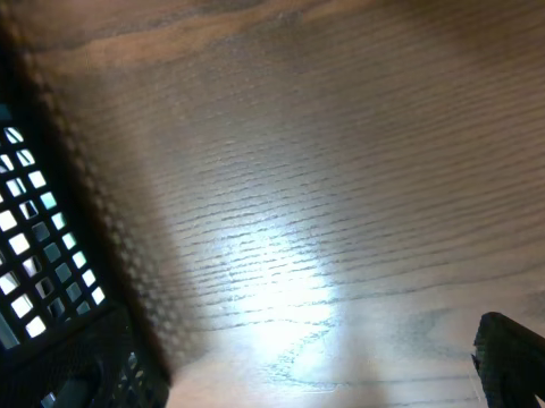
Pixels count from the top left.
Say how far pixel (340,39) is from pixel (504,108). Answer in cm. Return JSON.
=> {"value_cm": 9.2}
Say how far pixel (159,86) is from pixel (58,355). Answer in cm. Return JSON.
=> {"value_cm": 15.8}
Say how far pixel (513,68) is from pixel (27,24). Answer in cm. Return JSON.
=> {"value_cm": 25.1}
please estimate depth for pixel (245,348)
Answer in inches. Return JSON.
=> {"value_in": 10.0}
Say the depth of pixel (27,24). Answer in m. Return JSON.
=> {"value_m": 0.201}
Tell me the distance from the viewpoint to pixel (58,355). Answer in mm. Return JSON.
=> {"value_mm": 76}
